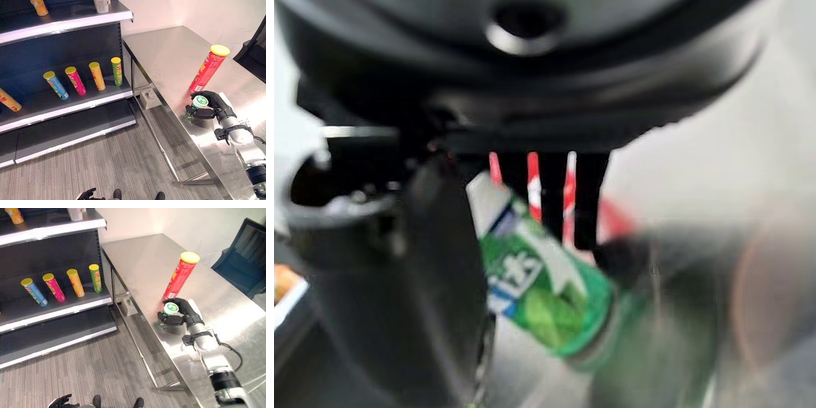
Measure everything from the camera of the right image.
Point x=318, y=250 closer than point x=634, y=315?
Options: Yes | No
Yes
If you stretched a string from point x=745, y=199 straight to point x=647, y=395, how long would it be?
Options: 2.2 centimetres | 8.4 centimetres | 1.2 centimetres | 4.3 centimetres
8.4 centimetres
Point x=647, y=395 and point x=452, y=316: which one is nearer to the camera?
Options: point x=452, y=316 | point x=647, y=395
point x=452, y=316
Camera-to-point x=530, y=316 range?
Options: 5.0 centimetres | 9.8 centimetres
9.8 centimetres
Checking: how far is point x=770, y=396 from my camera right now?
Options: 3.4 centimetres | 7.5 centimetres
7.5 centimetres
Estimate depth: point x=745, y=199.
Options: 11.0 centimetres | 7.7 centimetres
11.0 centimetres
